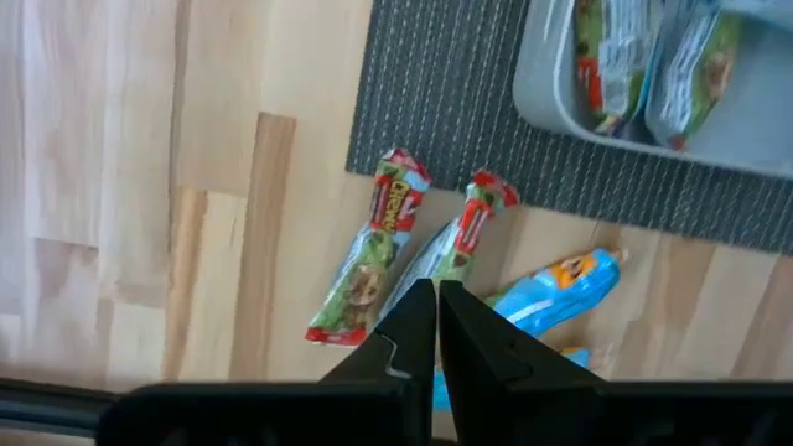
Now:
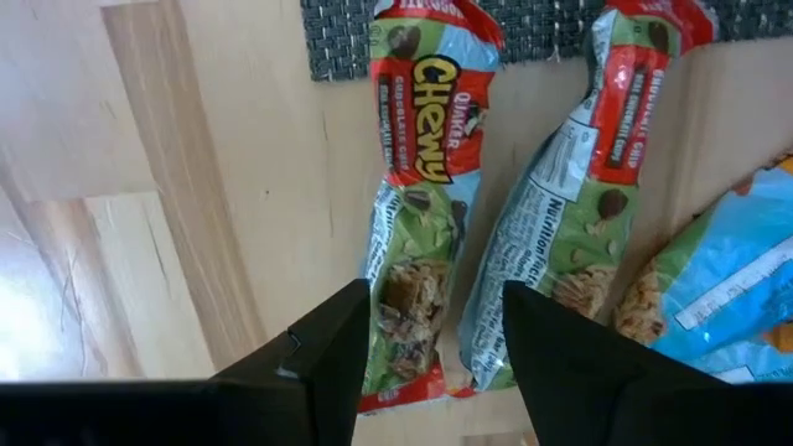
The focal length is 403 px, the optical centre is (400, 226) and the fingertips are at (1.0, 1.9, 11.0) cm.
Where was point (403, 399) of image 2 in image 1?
[344, 341]
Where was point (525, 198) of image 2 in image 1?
[429, 251]
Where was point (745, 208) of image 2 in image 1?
[528, 283]
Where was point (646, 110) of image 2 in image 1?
[477, 226]
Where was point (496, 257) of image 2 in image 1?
[410, 274]
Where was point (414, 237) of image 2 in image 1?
[372, 253]
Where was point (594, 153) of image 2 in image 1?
[457, 237]
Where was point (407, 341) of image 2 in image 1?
[355, 303]
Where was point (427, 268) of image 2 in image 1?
[374, 269]
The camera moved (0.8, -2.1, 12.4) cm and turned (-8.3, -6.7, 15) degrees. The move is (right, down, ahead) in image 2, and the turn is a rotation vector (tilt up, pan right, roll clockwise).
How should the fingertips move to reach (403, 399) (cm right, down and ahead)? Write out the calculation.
Same point in image 1: (344, 341)
Lens distortion: small
Without the rotation = (344, 341) rotated by (8.3, 6.7, -15) degrees = (415, 284)
Parallax in y = 284 - 399 = -115 px
Pixels from centre = 284 - 226 = 58 px
Depth = (focal length * move down - pixels from centre * move ahead) / parallax = (403 * (-2.1) - 58 * 12.4) / (-115) = (-846.3 - 719.2) / (-115) = -1565.5 / (-115) = 13.6 cm
Right of the camera = (x - centre x) * depth / focal length = (403 - 400) * 13.6 / 403 = 0.1 cm
Down from the camera = (y - centre y) * depth / focal length = (399 - 226) * 13.6 / 403 = 5.8 cm
Offset = (right, down, depth) - fingertips = (0.1, 5.8, 13.6) - (1.0, 1.9, 11.0) = (-0.9, 3.9, 2.6) cm
If I closed now, would that point be between the fingertips? no
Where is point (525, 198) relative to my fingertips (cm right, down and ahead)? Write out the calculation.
Same point in image 1: (429, 251)
Lens distortion: small
Without the rotation = (429, 251) rotated by (8.3, 6.7, -15) degrees = (475, 178)
Parallax in x = 475 - 525 = -50 px
Pixels from centre = 475 - 400 = 75 px
Depth = (focal length * move right - pixels from centre * move ahead) / parallax = (403 * 0.8 - 75 * 12.4) / (-50) = (322.4 - 930) / (-50) = -607.6 / (-50) = 12.2 cm
Right of the camera = (x - centre x) * depth / focal length = (525 - 400) * 12.2 / 403 = 3.8 cm
Down from the camera = (y - centre y) * depth / focal length = (198 - 226) * 12.2 / 403 = -0.8 cm
Offset = (right, down, depth) - fingertips = (3.8, -0.8, 12.2) - (1.0, 1.9, 11.0) = (2.8, -2.7, 1.2) cm
If I closed now, would that point be between the fingertips? no
